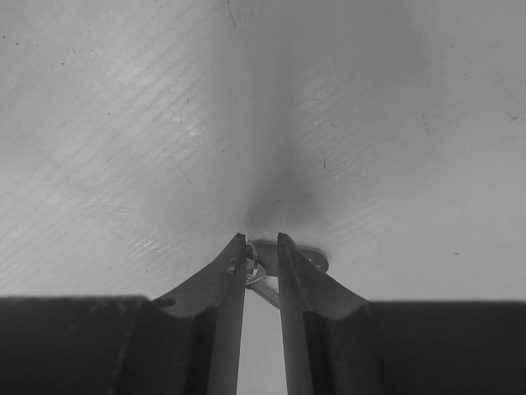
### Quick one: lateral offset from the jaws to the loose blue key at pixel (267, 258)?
0.3 cm right.

